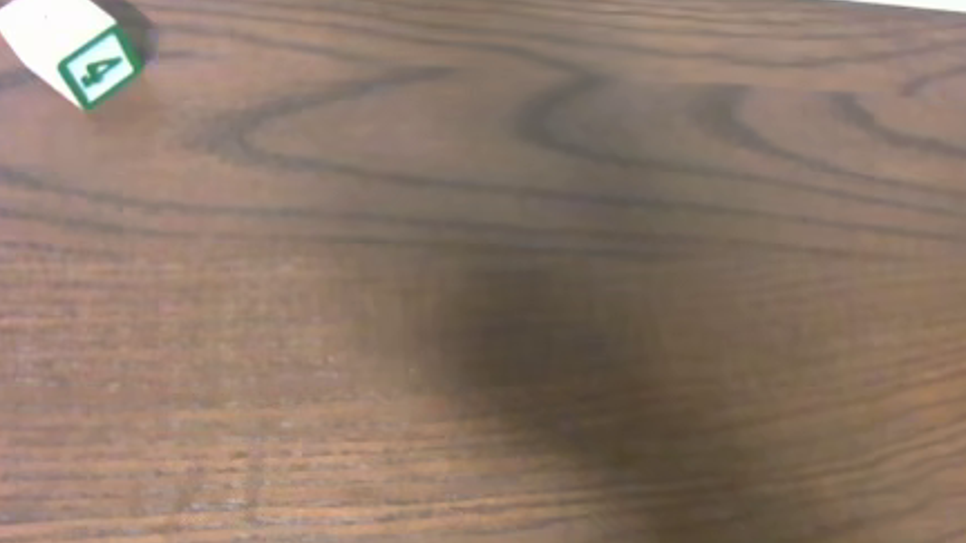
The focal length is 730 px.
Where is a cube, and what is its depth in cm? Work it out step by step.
Pixel: (68, 43)
Edge pixels: (35, 73), (100, 8)
Span in the image = √((100 − 35)² + (73 − 8)²) = 92 px
True span ≈ 3.5 cm
Depth = focal length × true span ÷ span in the image = 730 × 3.5 ÷ 92 = 27.8 cm
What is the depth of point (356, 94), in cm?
32.1
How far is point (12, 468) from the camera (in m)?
0.25
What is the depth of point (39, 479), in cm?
25.0
